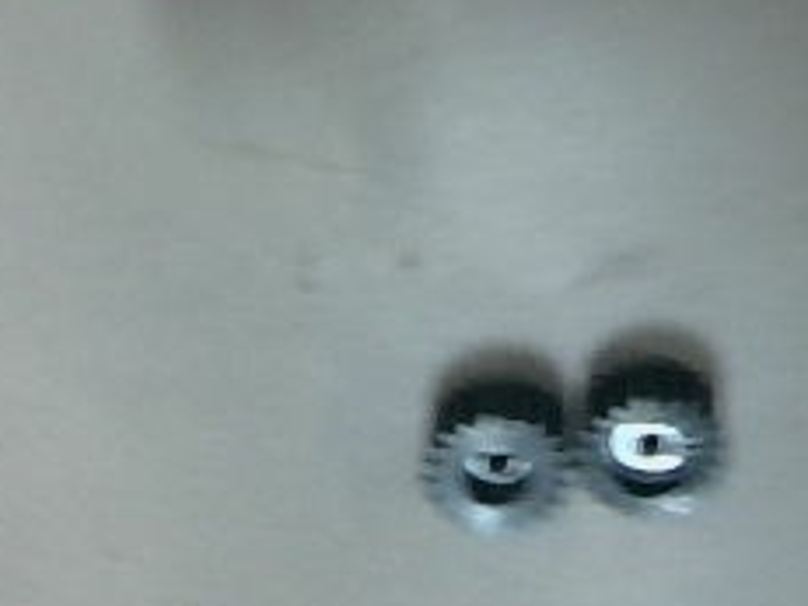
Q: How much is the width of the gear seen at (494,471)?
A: roughly 0.8 inches
